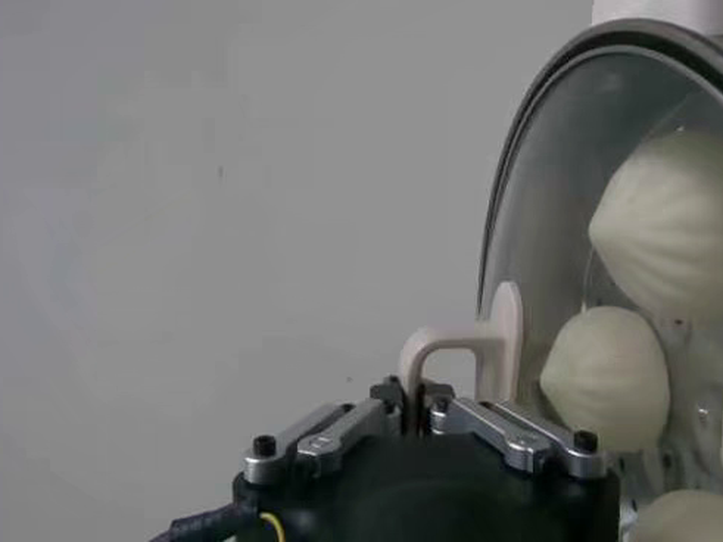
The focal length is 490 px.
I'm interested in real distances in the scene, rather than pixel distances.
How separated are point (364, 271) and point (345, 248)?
0.110ft

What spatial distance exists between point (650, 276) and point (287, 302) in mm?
406

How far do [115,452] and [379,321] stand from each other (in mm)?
335

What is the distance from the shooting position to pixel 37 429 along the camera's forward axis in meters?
0.552

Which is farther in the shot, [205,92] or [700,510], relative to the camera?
[205,92]

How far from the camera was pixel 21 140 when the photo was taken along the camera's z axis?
51.6 cm

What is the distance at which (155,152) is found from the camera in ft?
1.694

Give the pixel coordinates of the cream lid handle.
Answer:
(504, 346)

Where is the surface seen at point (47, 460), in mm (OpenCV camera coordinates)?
(-353, 213, 556)

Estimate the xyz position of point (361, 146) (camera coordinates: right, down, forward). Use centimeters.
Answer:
(0.1, -13.2, 51.5)

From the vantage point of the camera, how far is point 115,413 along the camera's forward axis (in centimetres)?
55.3

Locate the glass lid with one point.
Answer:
(564, 208)

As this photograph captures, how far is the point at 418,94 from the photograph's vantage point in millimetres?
507

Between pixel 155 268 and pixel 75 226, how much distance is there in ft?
0.306

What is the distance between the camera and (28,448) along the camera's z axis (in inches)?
21.80

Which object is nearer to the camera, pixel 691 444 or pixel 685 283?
pixel 685 283

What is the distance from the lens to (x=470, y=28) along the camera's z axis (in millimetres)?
498

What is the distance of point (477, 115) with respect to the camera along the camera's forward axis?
509 mm
